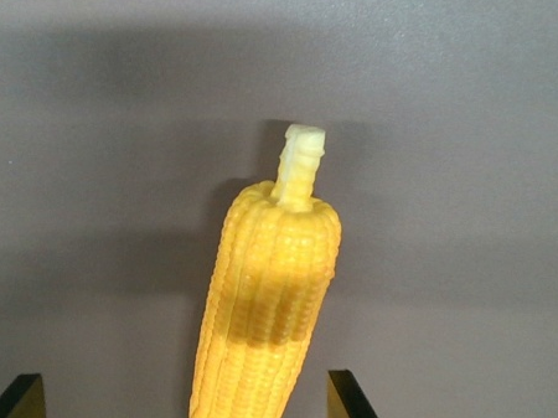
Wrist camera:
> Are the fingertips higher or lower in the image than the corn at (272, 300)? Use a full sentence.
The fingertips are lower in the image.
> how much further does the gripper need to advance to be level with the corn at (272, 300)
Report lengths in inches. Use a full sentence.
Measured along the approach axis, the fingertips are short of the corn at (272, 300) by 0.9 in.
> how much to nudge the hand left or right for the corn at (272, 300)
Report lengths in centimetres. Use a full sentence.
The lateral shift required before the jaws line up with the corn at (272, 300) is 3.2 cm to the right.
